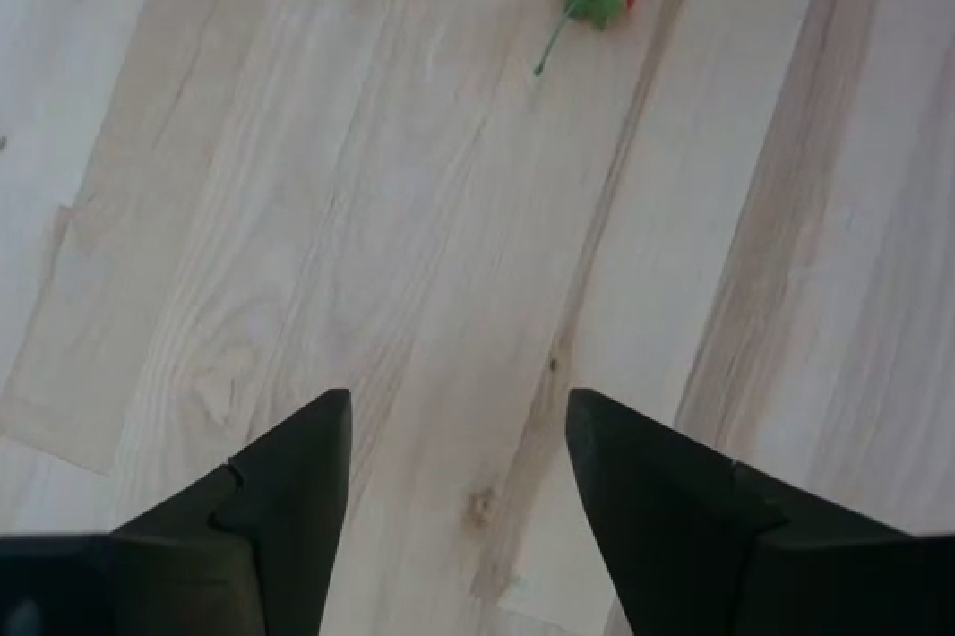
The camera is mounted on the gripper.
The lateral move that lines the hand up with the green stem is 3.9 centimetres to the right.
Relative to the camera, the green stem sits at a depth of 19.9 centimetres.
